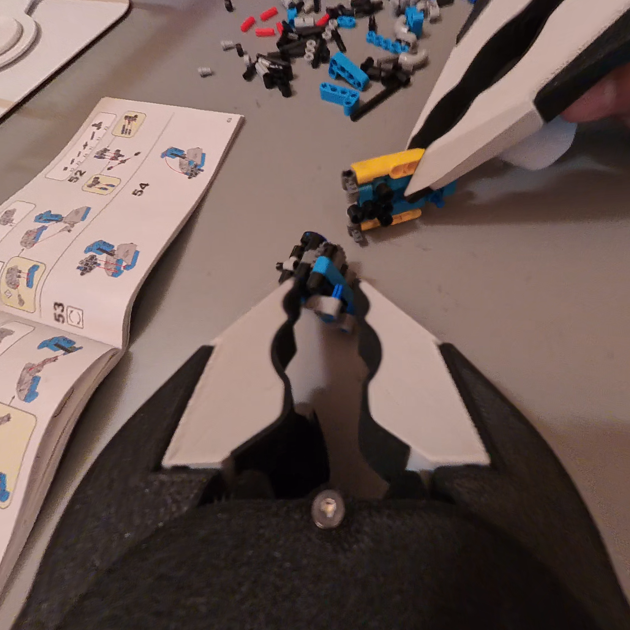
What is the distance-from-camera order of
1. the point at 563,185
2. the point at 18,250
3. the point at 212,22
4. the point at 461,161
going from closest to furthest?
the point at 461,161 < the point at 563,185 < the point at 18,250 < the point at 212,22

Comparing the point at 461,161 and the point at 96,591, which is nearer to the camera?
the point at 96,591

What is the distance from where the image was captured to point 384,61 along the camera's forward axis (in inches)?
8.81

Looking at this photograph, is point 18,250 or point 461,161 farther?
point 18,250

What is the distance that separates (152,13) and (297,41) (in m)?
0.16

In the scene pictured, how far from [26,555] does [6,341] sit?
0.342ft

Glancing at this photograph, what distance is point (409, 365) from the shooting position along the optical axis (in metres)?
0.09

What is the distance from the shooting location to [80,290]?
0.596ft

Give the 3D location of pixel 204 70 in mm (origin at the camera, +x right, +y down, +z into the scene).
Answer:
(-87, -196, 248)

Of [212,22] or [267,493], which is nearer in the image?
[267,493]

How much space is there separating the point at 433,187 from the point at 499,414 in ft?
0.40

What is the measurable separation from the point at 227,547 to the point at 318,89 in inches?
10.88

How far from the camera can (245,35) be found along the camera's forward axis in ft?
0.87

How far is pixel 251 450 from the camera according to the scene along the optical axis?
0.07 m

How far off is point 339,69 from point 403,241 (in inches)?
5.84

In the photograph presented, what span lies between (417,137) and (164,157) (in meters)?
0.18

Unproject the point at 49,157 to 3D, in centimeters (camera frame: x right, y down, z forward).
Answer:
(-20.1, -12.1, 24.5)

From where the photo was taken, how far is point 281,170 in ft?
0.68

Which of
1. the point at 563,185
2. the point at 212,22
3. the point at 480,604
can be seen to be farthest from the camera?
the point at 212,22

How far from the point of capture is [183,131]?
0.23 m

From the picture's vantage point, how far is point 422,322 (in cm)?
16.0

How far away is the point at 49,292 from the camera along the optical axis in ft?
0.61

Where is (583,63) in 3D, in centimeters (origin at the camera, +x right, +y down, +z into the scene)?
(9.0, -8.4, 9.5)
